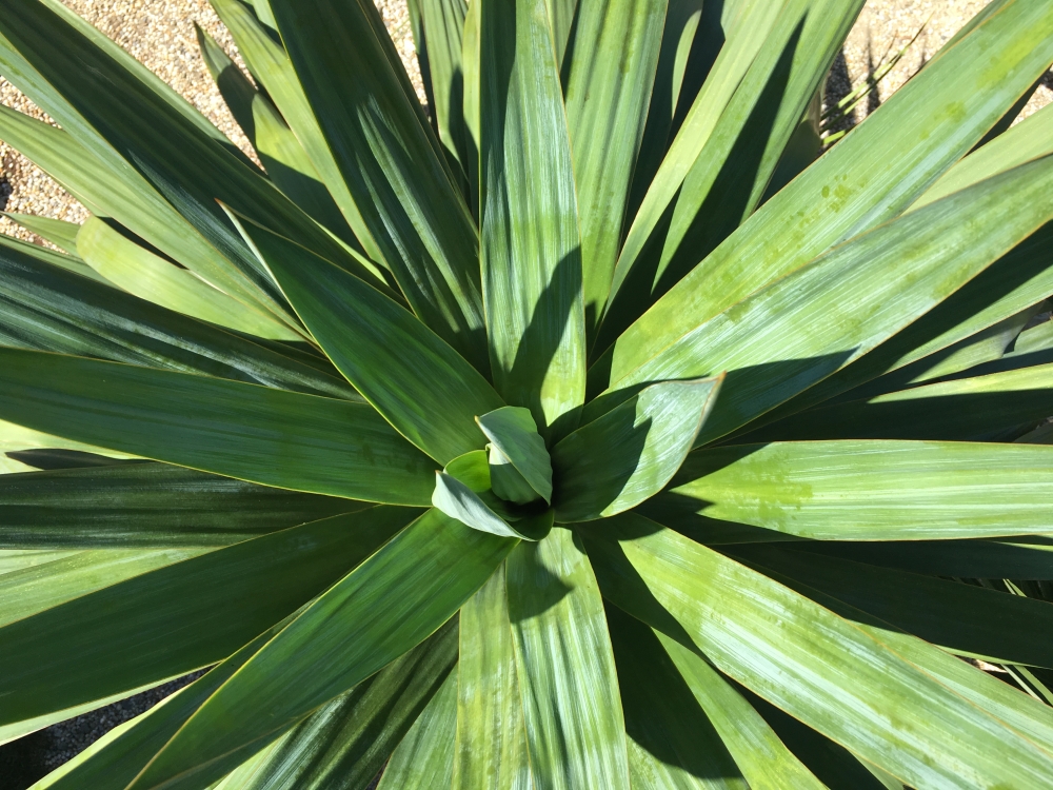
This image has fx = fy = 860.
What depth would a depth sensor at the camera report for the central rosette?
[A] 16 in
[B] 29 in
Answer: B
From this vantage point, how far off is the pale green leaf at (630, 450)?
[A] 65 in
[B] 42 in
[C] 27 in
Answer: C
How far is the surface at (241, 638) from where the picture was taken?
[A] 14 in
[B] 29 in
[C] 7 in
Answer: B
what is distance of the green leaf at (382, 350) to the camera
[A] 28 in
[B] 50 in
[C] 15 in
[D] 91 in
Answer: A
